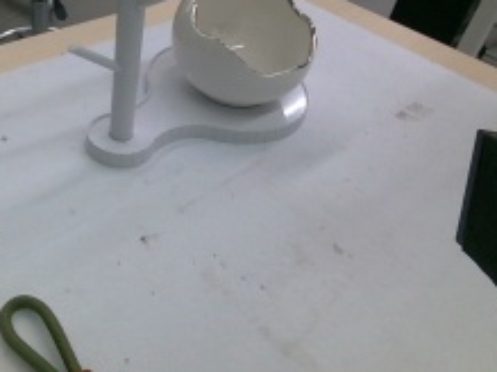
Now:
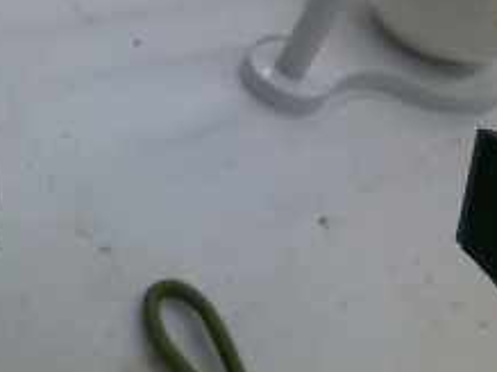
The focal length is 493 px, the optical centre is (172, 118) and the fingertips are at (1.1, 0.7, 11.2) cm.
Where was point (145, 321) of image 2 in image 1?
[1, 327]
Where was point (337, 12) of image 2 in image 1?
[135, 90]
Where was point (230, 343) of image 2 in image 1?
[61, 331]
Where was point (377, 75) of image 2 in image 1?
[191, 127]
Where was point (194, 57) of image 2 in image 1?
[48, 141]
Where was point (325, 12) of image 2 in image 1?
[125, 92]
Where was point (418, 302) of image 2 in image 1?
[213, 281]
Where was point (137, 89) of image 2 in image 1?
[2, 172]
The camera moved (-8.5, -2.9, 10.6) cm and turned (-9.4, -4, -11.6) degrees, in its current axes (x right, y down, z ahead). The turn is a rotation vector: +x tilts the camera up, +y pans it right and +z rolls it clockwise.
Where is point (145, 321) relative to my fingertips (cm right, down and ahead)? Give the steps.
Same point in image 1: (1, 327)
Lens distortion: small
Without the rotation = (1, 327) rotated by (9.4, 4, 11.6) degrees = (18, 202)
Parallax in x = 18 − 145 = -127 px
Pixels from centre = 18 − 172 = -154 px
Depth = (focal length × move right − pixels from centre × move ahead) / parallax = (493 × (-8.5) − (-154) × 10.6) / (-127) = (-4190.5 − (-1632.4)) / (-127) = -2558.1 / (-127) = 20.1 cm
Right of the camera = (x − centre x) × depth / focal length = (145 − 172) × 20.1 / 493 = -1.1 cm
Down from the camera = (y − centre y) × depth / focal length = (321 − 118) × 20.1 / 493 = 8.3 cm
Offset = (right, down, depth) − fingertips = (-1.1, 8.3, 20.1) − (1.1, 0.7, 11.2) = (-2.2, 7.6, 8.9) cm
Between the fingers? no
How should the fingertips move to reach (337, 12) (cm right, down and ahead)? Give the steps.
Same point in image 1: (135, 90)
Lens distortion: small
Without the rotation = (135, 90) rotated by (9.4, 4, 11.6) degrees = (184, 4)
Parallax in x = 184 − 337 = -153 px
Pixels from centre = 184 − 172 = 12 px
Depth = (focal length × move right − pixels from centre × move ahead) / parallax = (493 × (-8.5) − 12 × 10.6) / (-153) = (-4190.5 − 127.2) / (-153) = -4317.7 / (-153) = 28.2 cm
Right of the camera = (x − centre x) × depth / focal length = (337 − 172) × 28.2 / 493 = 9.4 cm
Down from the camera = (y − centre y) × depth / focal length = (12 − 118) × 28.2 / 493 = -6.1 cm
Offset = (right, down, depth) − fingertips = (9.4, -6.1, 28.2) − (1.1, 0.7, 11.2) = (8.3, -6.8, 17.0) cm
Between the fingers? no
